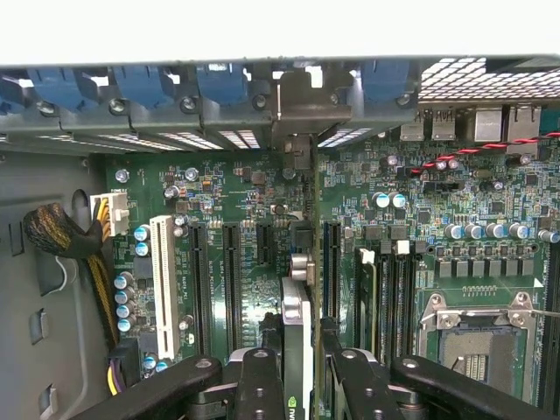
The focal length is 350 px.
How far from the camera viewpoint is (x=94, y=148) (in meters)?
0.16

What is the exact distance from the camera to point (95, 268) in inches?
7.64

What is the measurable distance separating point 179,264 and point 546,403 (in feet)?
0.85

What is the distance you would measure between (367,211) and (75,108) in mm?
164

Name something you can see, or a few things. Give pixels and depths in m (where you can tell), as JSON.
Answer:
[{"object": "green motherboard", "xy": [246, 211], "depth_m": 0.210}, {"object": "processor socket", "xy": [477, 337], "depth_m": 0.220}, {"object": "gpu", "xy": [296, 316]}]

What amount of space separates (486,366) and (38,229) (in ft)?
0.87

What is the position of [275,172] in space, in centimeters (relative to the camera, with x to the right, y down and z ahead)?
(-0.2, -2.5, 20.8)

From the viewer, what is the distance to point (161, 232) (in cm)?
19.8

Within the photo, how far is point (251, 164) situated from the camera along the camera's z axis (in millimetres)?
207

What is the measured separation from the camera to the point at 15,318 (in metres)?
0.14

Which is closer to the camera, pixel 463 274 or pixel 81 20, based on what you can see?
pixel 81 20

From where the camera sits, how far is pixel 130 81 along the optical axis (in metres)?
0.08

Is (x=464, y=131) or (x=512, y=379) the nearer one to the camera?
(x=464, y=131)

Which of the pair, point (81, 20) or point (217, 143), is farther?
point (217, 143)

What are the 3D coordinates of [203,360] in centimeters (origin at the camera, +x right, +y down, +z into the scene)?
(-2.2, 4.3, 9.9)

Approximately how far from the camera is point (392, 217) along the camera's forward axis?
8.36 inches

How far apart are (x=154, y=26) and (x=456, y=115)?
0.18m

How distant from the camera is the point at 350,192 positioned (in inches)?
8.28
